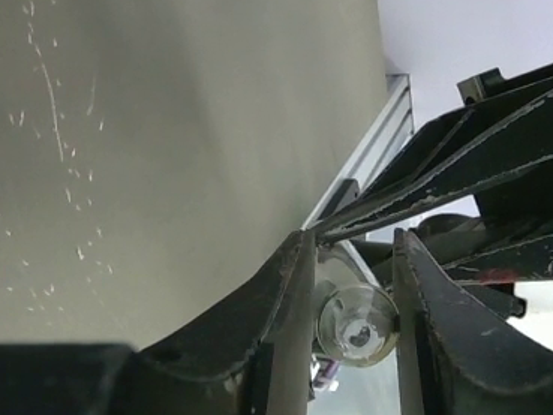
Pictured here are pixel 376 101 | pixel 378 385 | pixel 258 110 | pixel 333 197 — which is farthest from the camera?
pixel 378 385

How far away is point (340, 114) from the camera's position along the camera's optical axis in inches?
19.90

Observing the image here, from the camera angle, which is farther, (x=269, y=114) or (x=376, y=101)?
(x=376, y=101)

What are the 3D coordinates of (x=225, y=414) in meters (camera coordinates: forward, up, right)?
(0.055, -0.019, -0.004)

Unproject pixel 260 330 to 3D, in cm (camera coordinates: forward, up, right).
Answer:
(8.7, -1.8, -0.2)

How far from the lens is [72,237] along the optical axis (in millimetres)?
255

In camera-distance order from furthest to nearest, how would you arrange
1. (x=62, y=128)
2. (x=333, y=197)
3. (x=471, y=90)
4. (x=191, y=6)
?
(x=333, y=197)
(x=191, y=6)
(x=62, y=128)
(x=471, y=90)

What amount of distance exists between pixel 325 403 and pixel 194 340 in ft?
1.493

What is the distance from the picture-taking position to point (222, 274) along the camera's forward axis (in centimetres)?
35.8

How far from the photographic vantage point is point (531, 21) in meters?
0.575

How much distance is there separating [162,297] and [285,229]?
0.136 m

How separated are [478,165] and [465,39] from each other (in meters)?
0.496

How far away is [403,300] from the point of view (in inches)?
4.48

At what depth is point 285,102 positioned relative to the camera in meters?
0.412

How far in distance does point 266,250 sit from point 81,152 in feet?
0.573

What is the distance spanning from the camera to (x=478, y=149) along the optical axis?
17.5cm

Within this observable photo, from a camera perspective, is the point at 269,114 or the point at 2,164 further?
the point at 269,114

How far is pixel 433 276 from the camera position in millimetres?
107

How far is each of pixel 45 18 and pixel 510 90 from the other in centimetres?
18.0

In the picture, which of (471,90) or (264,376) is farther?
(471,90)

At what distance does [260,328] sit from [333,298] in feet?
0.156

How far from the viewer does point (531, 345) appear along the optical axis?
0.075m

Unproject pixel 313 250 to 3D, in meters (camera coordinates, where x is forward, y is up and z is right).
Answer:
(0.138, -0.010, 0.009)
